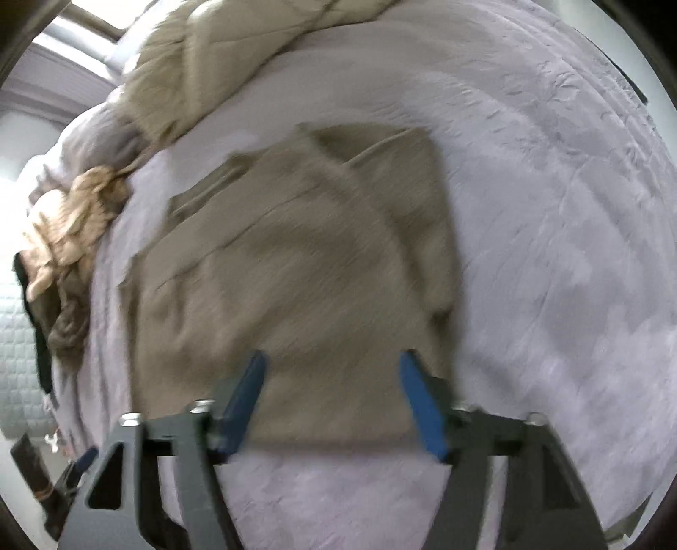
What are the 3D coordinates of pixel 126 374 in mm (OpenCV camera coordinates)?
(-362, 152, 323)

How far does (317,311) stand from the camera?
0.648 feet

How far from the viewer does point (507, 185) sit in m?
0.153

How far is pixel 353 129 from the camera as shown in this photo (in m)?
0.206

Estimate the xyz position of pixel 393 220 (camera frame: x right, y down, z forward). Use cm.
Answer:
(4.5, -5.1, 19.0)

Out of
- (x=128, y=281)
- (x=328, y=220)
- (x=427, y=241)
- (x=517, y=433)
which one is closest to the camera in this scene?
(x=517, y=433)

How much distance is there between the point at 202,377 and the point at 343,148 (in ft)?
0.811

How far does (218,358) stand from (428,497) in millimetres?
208

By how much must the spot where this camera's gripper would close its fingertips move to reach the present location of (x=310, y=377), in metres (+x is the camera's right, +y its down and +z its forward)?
(-0.019, 0.031, 0.057)

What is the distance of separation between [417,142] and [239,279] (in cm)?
19.8

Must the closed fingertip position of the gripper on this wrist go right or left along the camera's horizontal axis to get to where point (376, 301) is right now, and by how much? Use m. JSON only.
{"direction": "right", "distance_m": 0.029}

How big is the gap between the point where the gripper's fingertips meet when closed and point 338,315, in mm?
66

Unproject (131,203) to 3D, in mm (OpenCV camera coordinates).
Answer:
(-390, -161, 364)

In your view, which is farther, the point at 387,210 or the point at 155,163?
the point at 155,163

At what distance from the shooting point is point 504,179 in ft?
0.504

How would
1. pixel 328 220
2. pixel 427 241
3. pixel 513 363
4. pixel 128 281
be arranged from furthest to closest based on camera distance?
pixel 128 281, pixel 328 220, pixel 427 241, pixel 513 363

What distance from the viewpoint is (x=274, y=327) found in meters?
0.200

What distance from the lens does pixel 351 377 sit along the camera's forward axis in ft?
0.594

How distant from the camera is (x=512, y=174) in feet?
0.493

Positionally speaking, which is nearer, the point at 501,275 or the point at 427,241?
the point at 501,275

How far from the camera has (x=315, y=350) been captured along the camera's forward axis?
7.48 inches

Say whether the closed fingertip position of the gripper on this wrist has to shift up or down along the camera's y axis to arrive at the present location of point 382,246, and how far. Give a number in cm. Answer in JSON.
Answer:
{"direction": "up", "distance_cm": 6.7}

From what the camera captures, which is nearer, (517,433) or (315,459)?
(517,433)

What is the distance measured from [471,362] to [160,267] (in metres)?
0.362

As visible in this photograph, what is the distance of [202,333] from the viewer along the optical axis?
22.0cm

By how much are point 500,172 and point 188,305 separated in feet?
1.031

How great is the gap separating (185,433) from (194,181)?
319 millimetres
